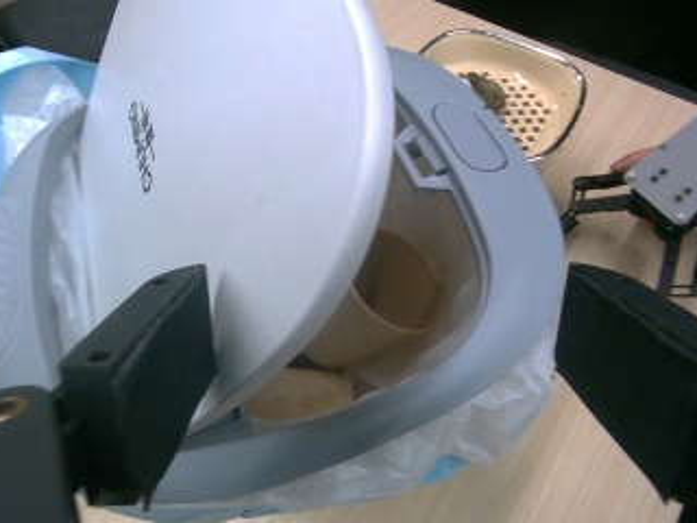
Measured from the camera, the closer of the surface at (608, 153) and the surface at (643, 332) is the surface at (643, 332).
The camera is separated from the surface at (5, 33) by 100.5 cm.
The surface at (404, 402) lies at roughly 14.2 cm from the camera.
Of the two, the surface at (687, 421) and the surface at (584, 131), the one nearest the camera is the surface at (687, 421).
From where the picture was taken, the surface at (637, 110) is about 55.5 cm away.
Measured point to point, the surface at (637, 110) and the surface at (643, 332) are 59.3 cm apart.
